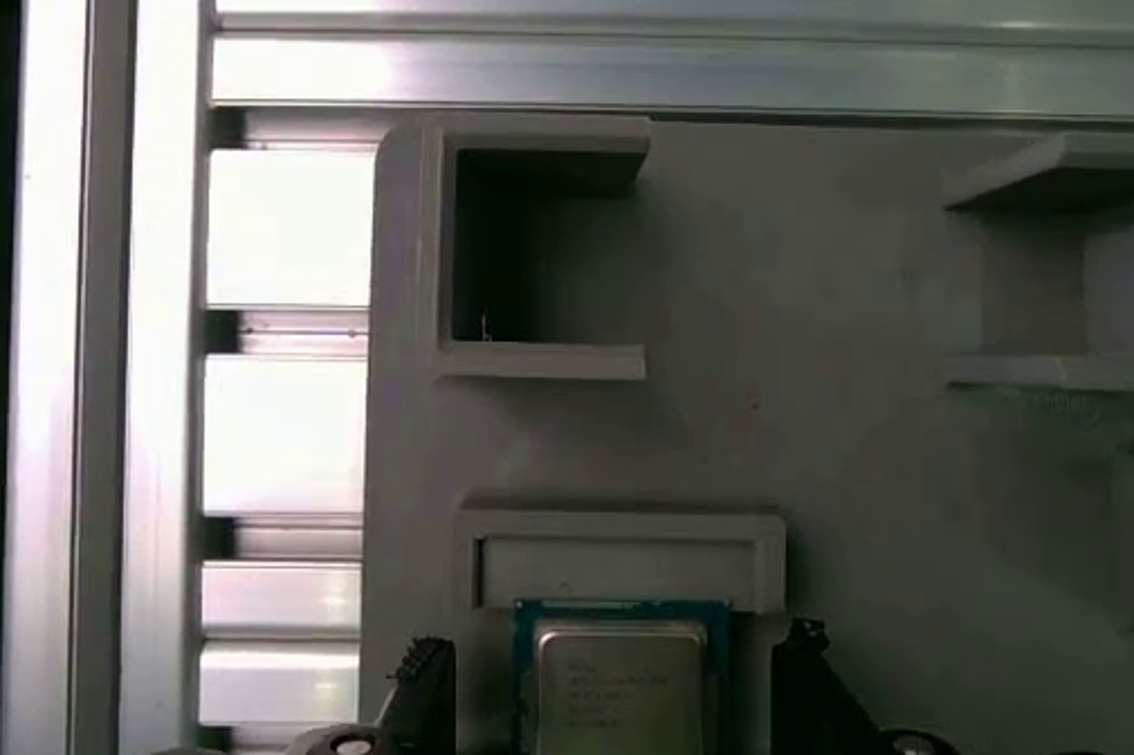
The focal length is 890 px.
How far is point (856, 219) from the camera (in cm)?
17.0
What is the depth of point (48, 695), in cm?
17.1
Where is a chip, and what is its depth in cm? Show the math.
Location: (616, 733)
Endpoints: (519, 706), (715, 706)
Span in pixels = 715 - 519 = 196 px
Physical span ~ 3.4 cm
Depth = focal length * physical span / span in pixels = 890 * 3.4 / 196 = 15.4 cm
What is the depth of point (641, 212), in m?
0.170
